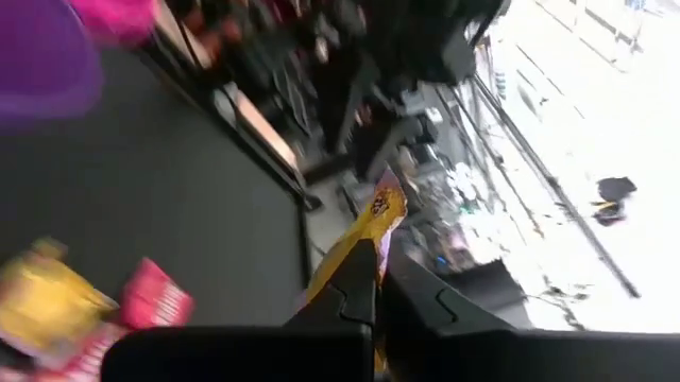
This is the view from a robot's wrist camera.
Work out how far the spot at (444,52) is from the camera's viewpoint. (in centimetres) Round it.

In this image, the depth of the spot at (444,52) is roughly 28 cm.

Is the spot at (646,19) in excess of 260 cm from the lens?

yes

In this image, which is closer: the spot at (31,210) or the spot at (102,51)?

Of the spot at (102,51) and the spot at (31,210), the one nearer the lens is the spot at (31,210).

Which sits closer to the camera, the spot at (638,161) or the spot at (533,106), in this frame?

Between the spot at (638,161) and the spot at (533,106), the lens is nearest to the spot at (638,161).

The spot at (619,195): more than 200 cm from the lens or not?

yes

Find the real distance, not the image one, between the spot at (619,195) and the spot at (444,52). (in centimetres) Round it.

Taking depth into account, the spot at (619,195) and the spot at (444,52) are 459 cm apart.

